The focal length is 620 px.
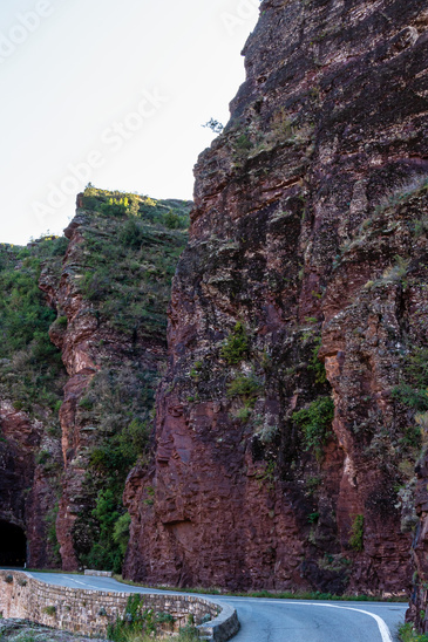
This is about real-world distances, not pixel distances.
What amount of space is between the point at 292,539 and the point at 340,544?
2.05 metres

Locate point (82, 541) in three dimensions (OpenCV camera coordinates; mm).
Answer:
(-6880, 11596, 31049)

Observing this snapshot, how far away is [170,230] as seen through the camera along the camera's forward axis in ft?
157

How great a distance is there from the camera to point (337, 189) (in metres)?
24.4

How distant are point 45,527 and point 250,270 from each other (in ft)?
67.4

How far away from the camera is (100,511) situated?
31.2 metres

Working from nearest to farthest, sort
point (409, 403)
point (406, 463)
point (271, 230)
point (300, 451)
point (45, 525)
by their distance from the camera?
point (406, 463) < point (409, 403) < point (300, 451) < point (271, 230) < point (45, 525)

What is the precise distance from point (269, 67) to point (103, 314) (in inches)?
626

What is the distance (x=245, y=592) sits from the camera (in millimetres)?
22021

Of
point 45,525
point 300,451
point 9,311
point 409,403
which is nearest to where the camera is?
point 409,403

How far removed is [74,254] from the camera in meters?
41.4

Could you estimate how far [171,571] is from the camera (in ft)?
81.7

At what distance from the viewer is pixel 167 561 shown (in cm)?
2531

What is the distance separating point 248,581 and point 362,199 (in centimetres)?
1457

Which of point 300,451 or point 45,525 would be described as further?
point 45,525

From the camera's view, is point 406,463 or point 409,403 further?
point 409,403

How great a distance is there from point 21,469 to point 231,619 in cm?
2920

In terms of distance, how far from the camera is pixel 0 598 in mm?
25015

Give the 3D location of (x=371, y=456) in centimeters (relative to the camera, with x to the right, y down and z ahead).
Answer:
(495, 433, 1978)

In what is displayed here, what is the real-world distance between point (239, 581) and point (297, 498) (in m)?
3.97

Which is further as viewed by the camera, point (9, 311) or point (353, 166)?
point (9, 311)

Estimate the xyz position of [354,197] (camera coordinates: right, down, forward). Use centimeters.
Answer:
(502, -437, 2374)

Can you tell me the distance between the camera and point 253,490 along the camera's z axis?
23588 millimetres
